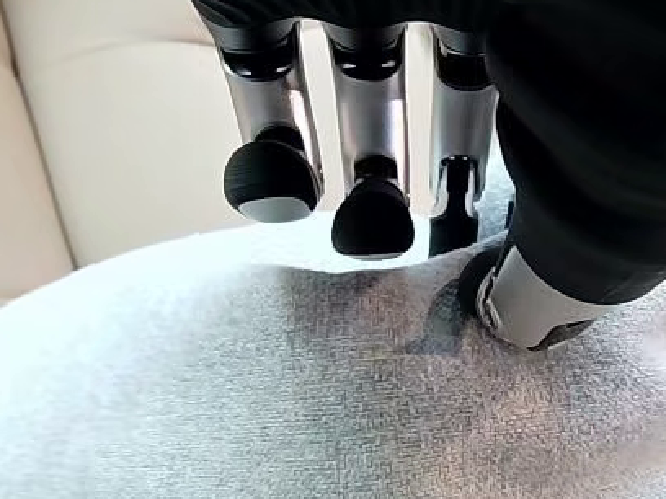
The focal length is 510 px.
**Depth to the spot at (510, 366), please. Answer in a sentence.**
The z-distance from the camera to the spot at (510, 366) is 10.7 cm.

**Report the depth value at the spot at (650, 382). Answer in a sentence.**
Along the camera's viewing axis, the spot at (650, 382) is 10.6 cm out.

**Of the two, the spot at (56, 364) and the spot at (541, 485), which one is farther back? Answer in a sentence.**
Seen from the camera, of the spot at (56, 364) and the spot at (541, 485) the further one is the spot at (56, 364).

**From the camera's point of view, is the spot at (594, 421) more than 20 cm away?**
No.

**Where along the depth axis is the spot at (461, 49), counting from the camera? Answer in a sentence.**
Judging by eye, the spot at (461, 49) is 11.2 cm from the camera.

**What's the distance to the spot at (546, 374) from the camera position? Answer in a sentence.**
In this image, the depth of the spot at (546, 374) is roughly 10.7 cm.

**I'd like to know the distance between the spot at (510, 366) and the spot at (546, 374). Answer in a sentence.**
The Euclidean distance from the spot at (510, 366) to the spot at (546, 374) measures 0.9 cm.

